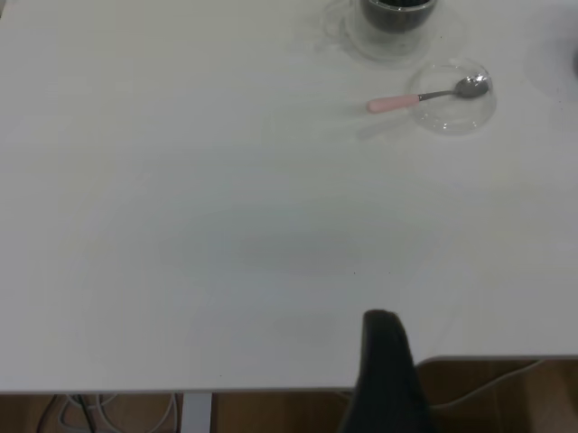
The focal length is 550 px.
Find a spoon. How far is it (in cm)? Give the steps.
Pixel: (470, 87)
Edge pixels: (367, 108), (488, 84)
Span in pixels = √((488 − 367)² + (108 − 84)²) = 123 px
Actual span ≈ 12.8 cm
Depth = focal length × actual span ÷ span in pixels = 550 × 12.8 ÷ 123 = 57.2 cm
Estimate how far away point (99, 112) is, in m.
0.56
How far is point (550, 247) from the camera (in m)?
0.50
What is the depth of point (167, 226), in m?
0.51
